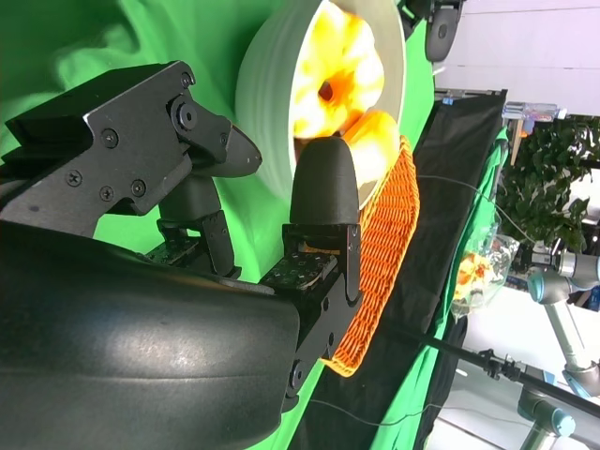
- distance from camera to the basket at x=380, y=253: 558 mm.
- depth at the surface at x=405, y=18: 370 mm.
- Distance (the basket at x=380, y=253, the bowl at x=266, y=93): 366 mm.
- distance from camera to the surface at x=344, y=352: 503 mm.
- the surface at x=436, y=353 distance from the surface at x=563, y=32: 2053 mm.
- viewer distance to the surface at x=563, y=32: 2012 mm.
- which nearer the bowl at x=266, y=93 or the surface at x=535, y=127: The bowl at x=266, y=93.
